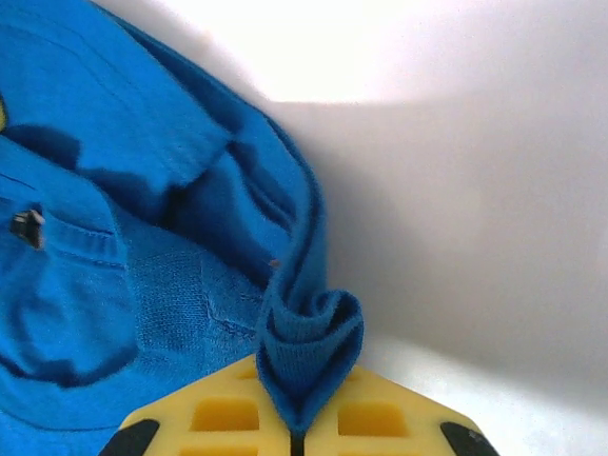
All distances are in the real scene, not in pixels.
What's the spatial distance between the spot at pixel (x=187, y=98) and the spot at pixel (x=528, y=15)?

0.083 m.

How far away from the viewer does the spot at pixel (x=530, y=368) sit?

0.094 m.

What's the camera's distance to the spot at pixel (x=70, y=422)?

0.144 m.

Which lies at the greater depth: the spot at pixel (x=187, y=98) or the spot at pixel (x=528, y=15)?

The spot at pixel (x=187, y=98).

Tell me the distance from the camera to the spot at pixel (x=389, y=112).

0.101 m.

Tell me the distance from the camera to the spot at pixel (x=423, y=32).

0.095 m.

So is the spot at pixel (x=99, y=183) further from the camera than 0.21 m, would you say? Yes or no?

No.

